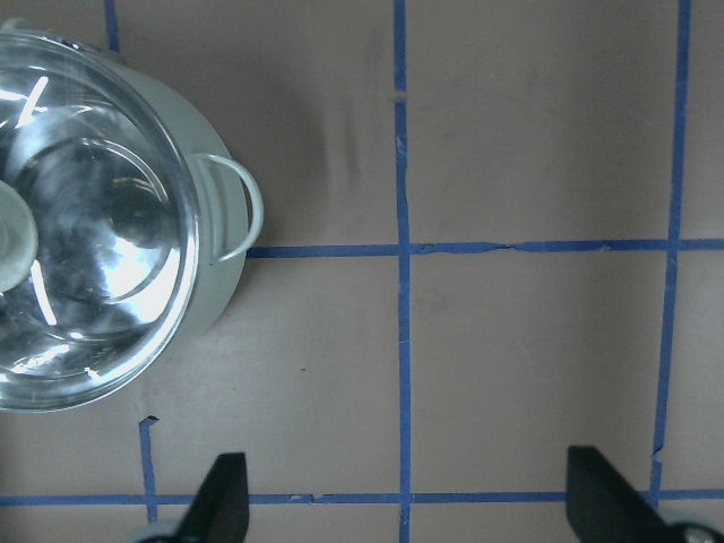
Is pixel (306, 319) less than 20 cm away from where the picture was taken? no
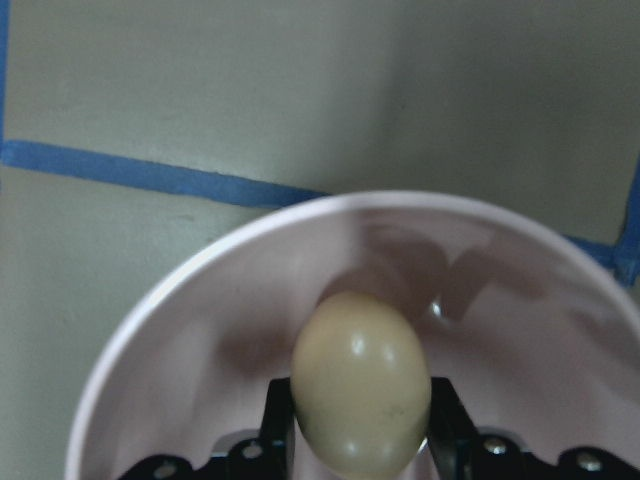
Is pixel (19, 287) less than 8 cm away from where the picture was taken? no
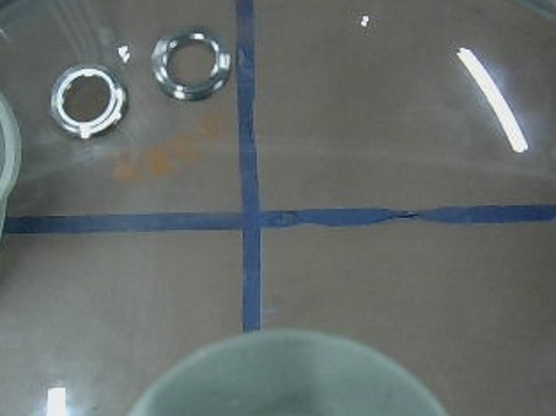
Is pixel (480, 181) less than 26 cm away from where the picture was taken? no
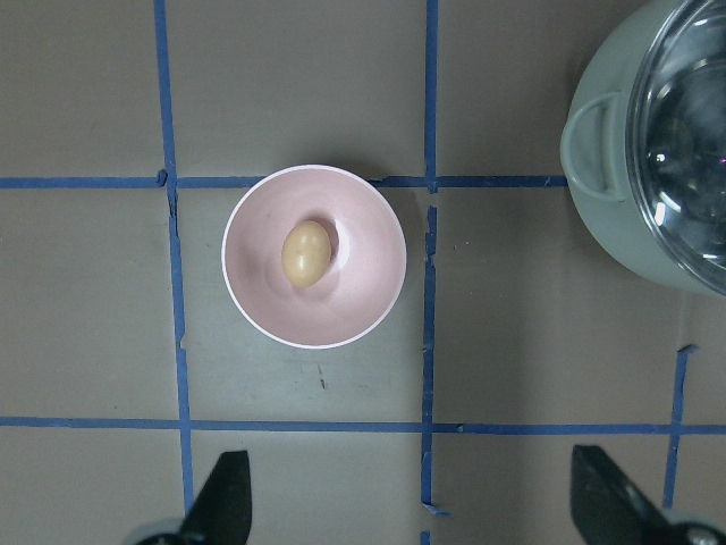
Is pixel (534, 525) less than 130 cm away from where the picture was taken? yes
